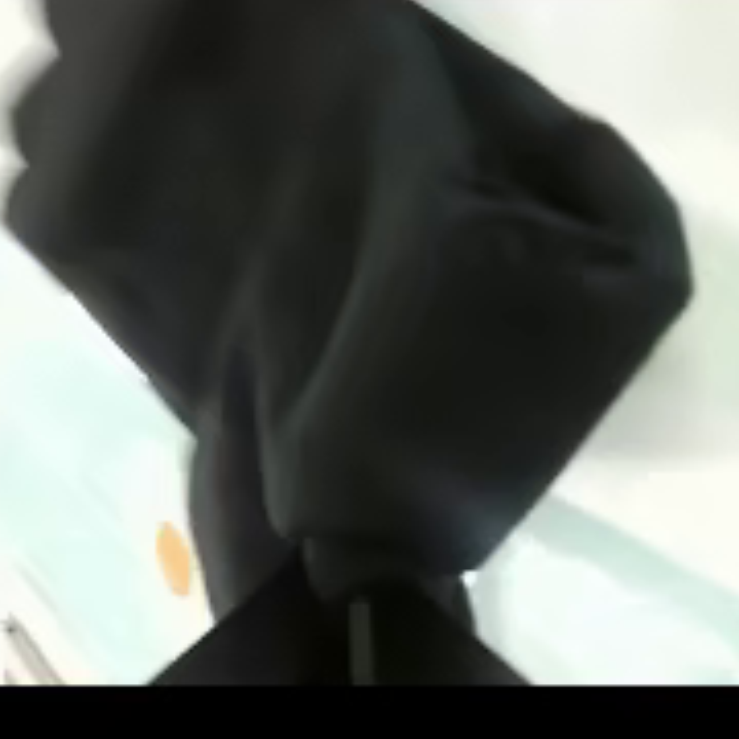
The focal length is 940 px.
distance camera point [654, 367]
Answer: about 21.8 cm
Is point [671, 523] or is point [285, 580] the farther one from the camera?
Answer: point [671, 523]
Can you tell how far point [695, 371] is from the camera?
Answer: about 21.0 cm
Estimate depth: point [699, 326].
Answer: about 20.7 cm
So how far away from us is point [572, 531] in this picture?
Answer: about 24.9 cm
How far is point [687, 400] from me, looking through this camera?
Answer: about 21.3 cm
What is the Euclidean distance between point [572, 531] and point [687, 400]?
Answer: about 5.4 cm
